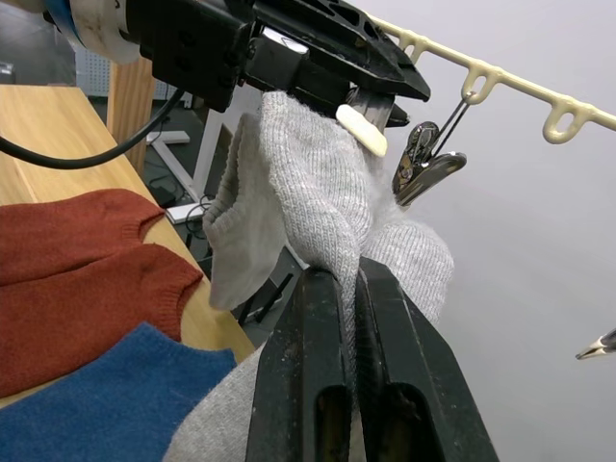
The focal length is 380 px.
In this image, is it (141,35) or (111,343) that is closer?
(141,35)

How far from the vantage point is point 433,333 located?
69 millimetres

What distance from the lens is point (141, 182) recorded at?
400 millimetres

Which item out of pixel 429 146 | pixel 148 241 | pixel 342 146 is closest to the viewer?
pixel 342 146

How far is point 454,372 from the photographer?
0.063 meters

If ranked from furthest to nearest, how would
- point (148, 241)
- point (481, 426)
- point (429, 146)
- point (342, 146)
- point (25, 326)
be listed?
point (148, 241), point (25, 326), point (429, 146), point (342, 146), point (481, 426)

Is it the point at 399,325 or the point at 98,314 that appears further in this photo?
the point at 98,314

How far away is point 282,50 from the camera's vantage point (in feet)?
0.442

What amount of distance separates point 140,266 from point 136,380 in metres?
0.099

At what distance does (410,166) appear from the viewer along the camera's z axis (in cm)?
19.5

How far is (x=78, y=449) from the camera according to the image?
0.205m

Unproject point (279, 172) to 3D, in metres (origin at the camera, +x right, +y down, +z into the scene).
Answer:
(-0.007, -0.015, 0.103)

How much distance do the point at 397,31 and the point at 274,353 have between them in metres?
0.168

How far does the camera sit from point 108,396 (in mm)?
233

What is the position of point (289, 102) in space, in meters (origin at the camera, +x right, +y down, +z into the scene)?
(-0.006, -0.041, 0.124)

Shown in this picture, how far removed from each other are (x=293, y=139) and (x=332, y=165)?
0.048 feet

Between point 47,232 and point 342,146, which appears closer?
point 342,146

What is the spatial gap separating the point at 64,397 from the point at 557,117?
0.302 m

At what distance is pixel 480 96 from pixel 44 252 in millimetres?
315

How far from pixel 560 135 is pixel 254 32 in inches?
5.32

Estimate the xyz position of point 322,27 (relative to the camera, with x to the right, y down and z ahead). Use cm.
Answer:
(0.6, -7.5, 13.9)

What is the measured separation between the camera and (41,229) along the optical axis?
0.991 ft

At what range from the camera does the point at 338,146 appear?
0.120 meters
